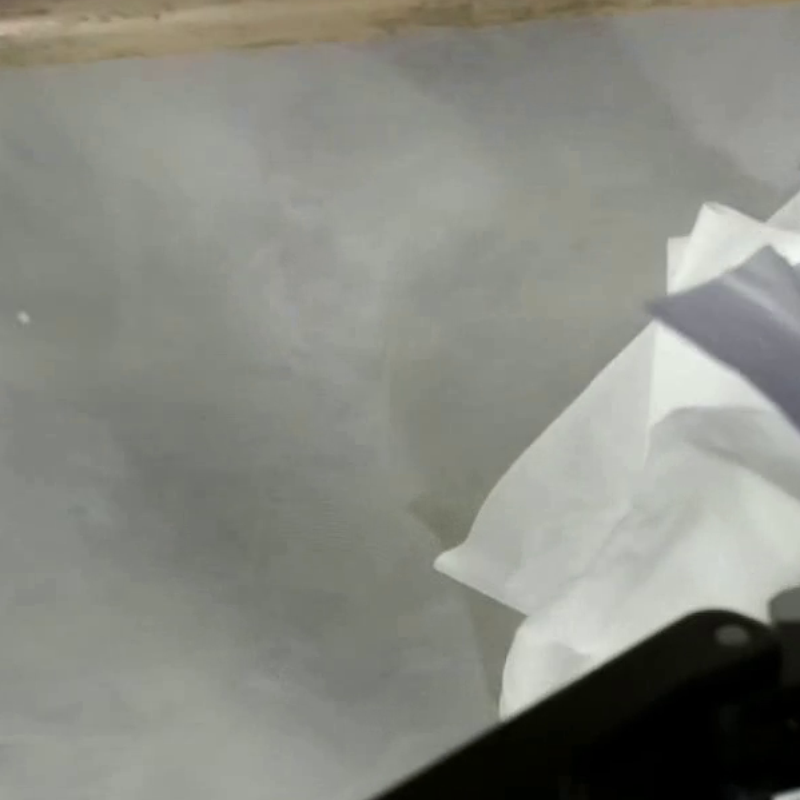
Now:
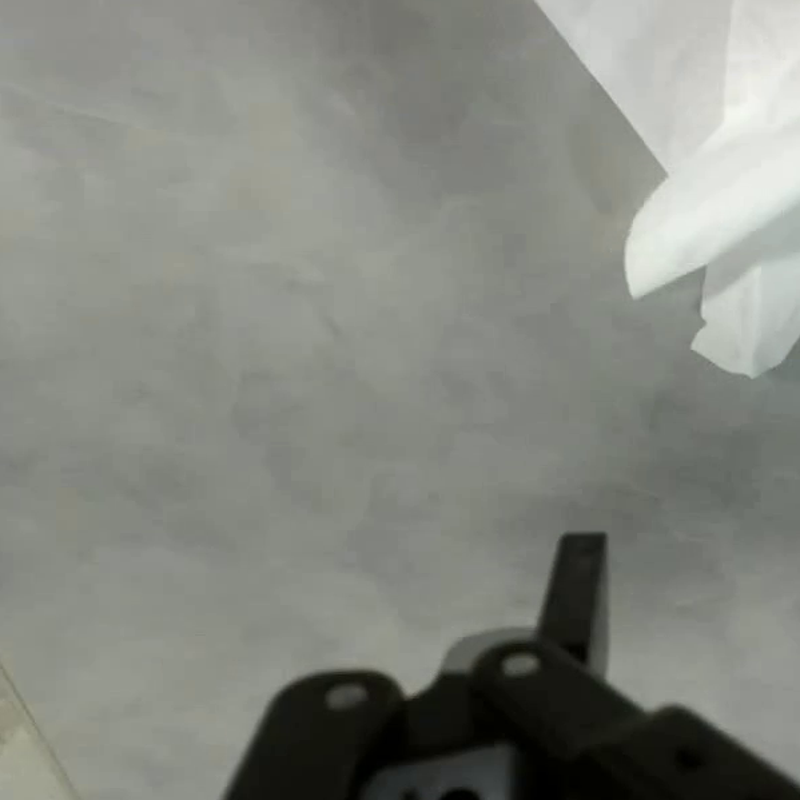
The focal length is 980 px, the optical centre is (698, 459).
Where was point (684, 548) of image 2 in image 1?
out of view
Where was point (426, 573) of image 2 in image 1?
out of view
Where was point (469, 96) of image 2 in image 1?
[401, 651]
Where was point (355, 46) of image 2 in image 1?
[269, 631]
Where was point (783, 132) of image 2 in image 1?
hidden
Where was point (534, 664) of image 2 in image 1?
on the gripper
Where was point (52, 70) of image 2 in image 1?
out of view
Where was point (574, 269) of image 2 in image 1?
hidden
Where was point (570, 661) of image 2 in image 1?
on the gripper
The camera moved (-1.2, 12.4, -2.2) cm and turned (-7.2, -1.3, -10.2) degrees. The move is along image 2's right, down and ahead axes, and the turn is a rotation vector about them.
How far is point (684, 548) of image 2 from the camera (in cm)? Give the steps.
Match in image 1: out of view, so can't triangulate
Depth by eye ≈ 45.6 cm
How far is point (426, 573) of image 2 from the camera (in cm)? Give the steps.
Match in image 1: out of view, so can't triangulate
Depth by eye ≈ 47.1 cm
